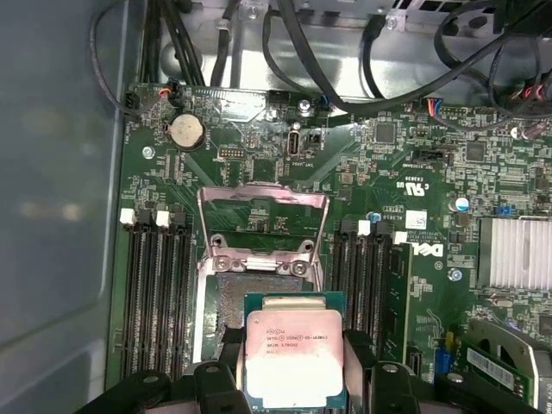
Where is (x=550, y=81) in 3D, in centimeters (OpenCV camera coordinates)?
(17.1, -8.1, 20.9)

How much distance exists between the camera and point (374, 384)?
3.96 inches

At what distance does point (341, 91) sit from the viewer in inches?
9.01

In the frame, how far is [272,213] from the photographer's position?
0.213 m

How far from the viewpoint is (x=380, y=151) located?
0.706 feet

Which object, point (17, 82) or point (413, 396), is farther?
point (17, 82)

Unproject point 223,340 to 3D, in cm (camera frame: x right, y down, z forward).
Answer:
(-2.0, 5.2, 13.7)

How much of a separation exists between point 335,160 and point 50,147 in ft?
0.498

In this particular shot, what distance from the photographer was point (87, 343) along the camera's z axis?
191 mm

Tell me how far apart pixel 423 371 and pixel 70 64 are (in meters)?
0.259

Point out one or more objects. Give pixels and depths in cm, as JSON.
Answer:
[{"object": "cpu", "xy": [296, 360], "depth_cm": 15.0}]

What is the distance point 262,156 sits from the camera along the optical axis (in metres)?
0.214

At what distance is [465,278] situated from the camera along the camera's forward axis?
21.3cm

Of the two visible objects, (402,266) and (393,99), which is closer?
(402,266)

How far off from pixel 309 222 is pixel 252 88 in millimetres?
98

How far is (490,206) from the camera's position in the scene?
0.704ft

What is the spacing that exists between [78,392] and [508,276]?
261mm

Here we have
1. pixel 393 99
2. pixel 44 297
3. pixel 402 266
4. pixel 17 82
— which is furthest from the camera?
pixel 393 99
